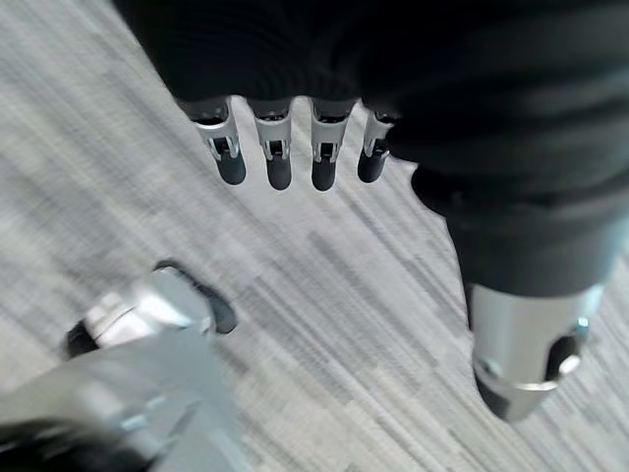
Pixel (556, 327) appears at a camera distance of 6.6 centimetres.
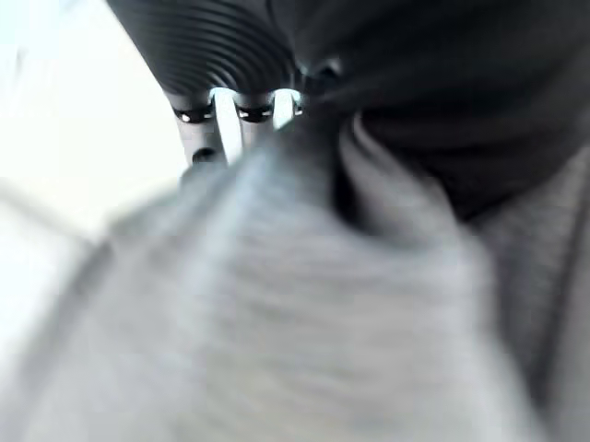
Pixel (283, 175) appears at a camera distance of 6.5 centimetres.
